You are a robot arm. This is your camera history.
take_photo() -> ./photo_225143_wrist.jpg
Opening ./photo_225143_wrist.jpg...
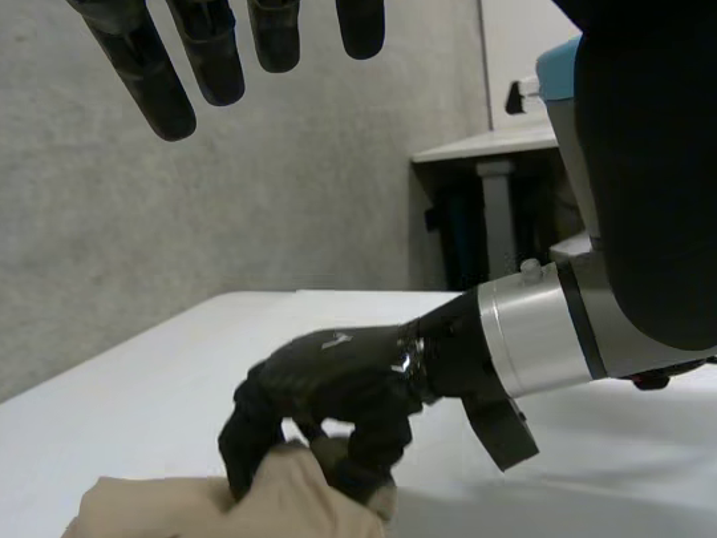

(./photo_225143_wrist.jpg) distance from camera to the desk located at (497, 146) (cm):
172
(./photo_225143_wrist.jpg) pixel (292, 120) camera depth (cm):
122
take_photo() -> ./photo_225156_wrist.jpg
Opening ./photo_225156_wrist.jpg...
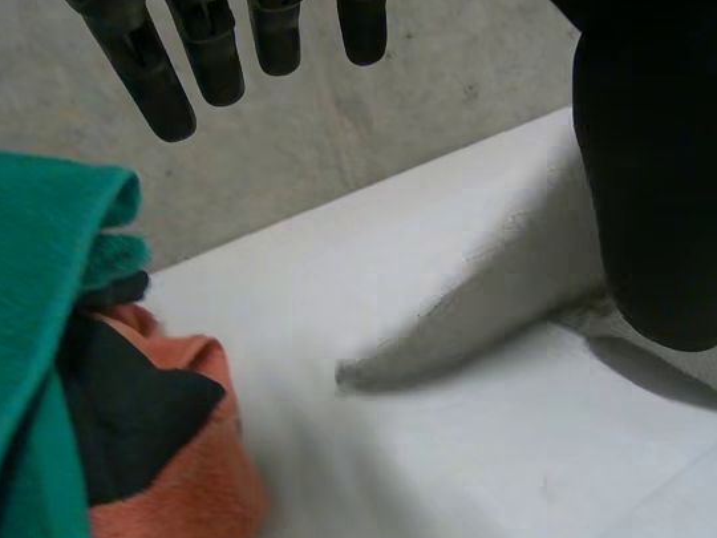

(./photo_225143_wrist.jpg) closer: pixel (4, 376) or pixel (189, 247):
pixel (4, 376)
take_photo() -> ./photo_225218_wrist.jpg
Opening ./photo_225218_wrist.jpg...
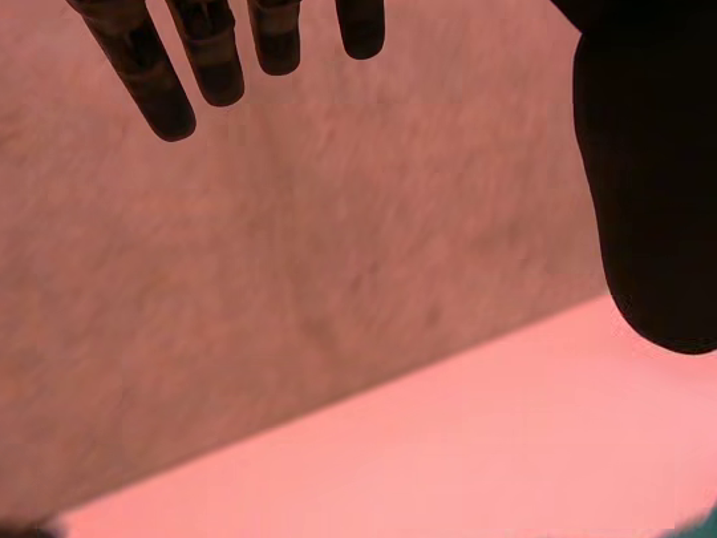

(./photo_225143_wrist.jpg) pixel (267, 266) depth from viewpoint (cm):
114
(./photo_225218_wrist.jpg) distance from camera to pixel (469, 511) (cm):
40
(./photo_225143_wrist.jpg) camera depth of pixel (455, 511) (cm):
36
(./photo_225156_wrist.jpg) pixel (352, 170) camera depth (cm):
69
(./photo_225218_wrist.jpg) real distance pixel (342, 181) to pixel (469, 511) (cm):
45
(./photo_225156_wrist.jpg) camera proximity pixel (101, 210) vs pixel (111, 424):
pixel (111, 424)
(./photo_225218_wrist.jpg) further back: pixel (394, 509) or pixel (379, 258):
pixel (379, 258)
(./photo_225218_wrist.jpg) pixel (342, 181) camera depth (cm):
71
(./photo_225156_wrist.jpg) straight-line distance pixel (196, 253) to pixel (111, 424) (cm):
42
